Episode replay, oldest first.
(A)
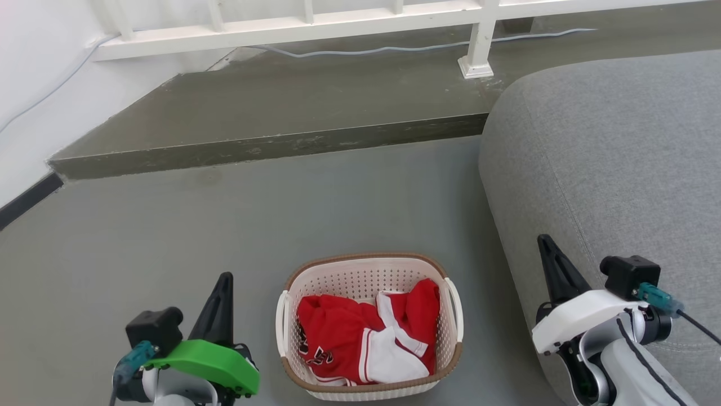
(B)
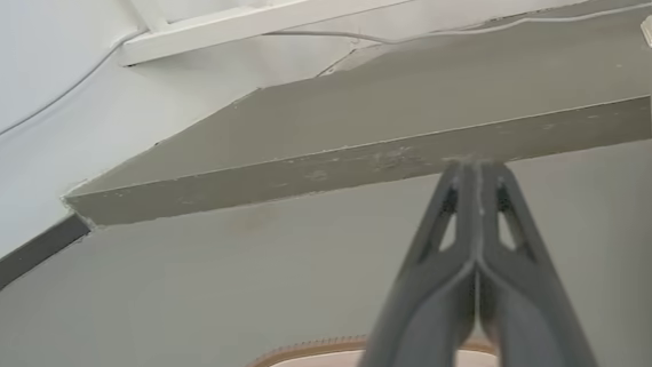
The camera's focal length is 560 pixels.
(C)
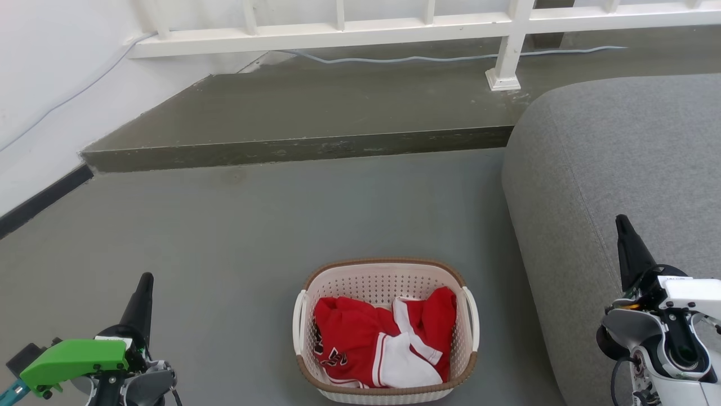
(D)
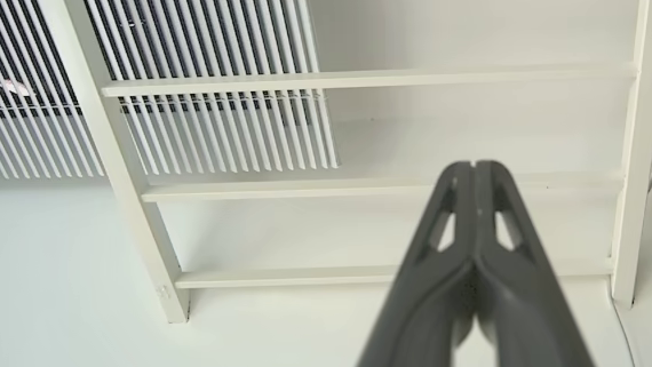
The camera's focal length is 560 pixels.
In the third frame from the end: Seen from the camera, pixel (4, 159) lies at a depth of 0.948 m.
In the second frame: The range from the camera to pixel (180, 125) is 1.051 m.
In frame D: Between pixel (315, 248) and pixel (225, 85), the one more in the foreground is pixel (225, 85).
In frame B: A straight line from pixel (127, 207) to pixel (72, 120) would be 0.159 m long.
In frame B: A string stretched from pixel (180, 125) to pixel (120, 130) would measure 0.093 m.
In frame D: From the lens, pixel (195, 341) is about 1.119 m away.
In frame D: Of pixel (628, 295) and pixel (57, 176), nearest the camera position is pixel (628, 295).
